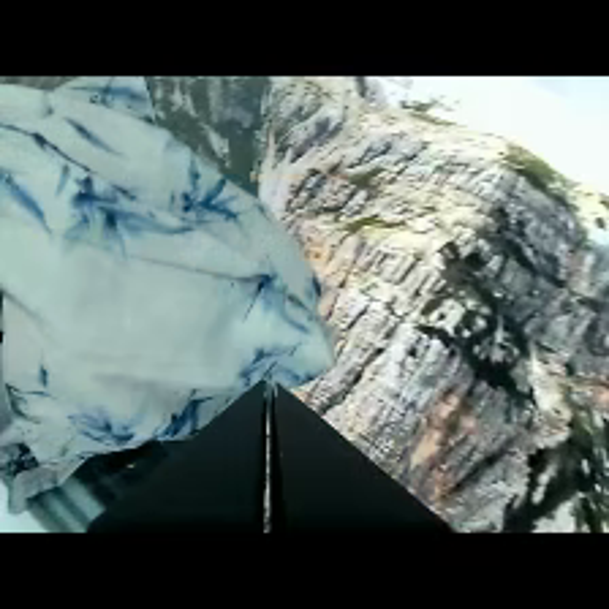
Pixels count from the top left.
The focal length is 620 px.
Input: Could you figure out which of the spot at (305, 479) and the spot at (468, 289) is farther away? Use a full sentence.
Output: Between the spot at (468, 289) and the spot at (305, 479), the one that lies farther from the camera is the spot at (468, 289).
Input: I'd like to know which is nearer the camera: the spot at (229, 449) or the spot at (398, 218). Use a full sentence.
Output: Out of the spot at (229, 449) and the spot at (398, 218), closest to the camera is the spot at (229, 449).
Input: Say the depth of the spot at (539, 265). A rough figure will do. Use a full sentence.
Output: The distance between the lens and the spot at (539, 265) is 42 cm.
